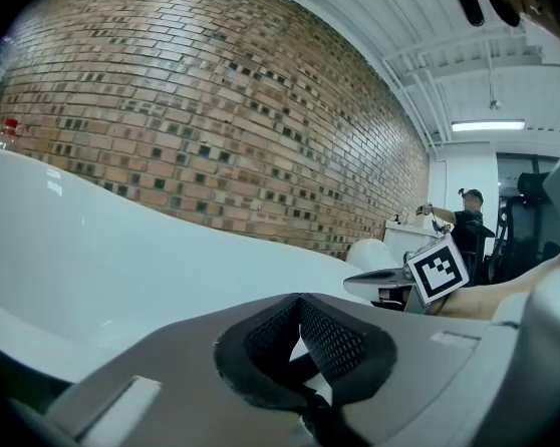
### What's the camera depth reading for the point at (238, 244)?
665 mm

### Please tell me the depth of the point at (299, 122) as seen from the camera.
746 mm

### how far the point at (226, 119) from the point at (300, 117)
417 mm

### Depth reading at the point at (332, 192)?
940 mm

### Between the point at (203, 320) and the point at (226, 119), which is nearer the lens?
the point at (203, 320)

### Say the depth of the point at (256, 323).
69 mm

